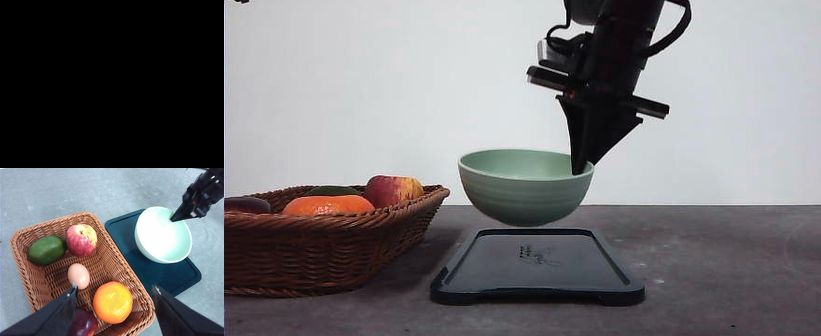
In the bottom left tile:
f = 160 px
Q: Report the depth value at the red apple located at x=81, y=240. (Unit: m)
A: 0.339 metres or so.
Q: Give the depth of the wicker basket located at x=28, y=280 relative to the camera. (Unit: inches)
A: 11.7 inches, roughly.
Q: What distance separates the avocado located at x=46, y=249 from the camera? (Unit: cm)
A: That's 33.5 centimetres.
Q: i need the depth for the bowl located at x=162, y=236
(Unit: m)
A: Maybe 0.437 metres.
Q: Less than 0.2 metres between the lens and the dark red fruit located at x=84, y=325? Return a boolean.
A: false
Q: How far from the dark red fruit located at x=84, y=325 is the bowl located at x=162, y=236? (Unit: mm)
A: It's about 298 millimetres.
